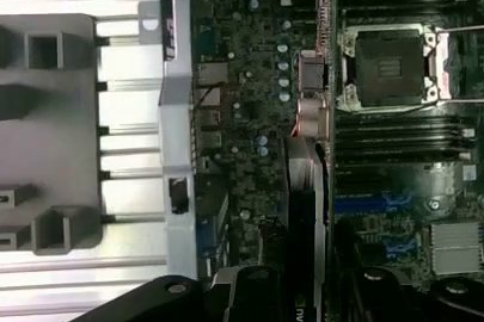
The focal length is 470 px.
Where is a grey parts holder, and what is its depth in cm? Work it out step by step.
Pixel: (25, 150)
Edge pixels: (2, 16), (2, 249)
Span in pixels = 249 - 16 = 233 px
Physical span: about 20.0 cm
Distance from the camera = focal length * physical span / span in pixels = 470 * 20.0 / 233 = 40.3 cm
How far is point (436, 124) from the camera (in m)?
0.406
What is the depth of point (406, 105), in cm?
40.6
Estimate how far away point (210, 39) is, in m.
0.397
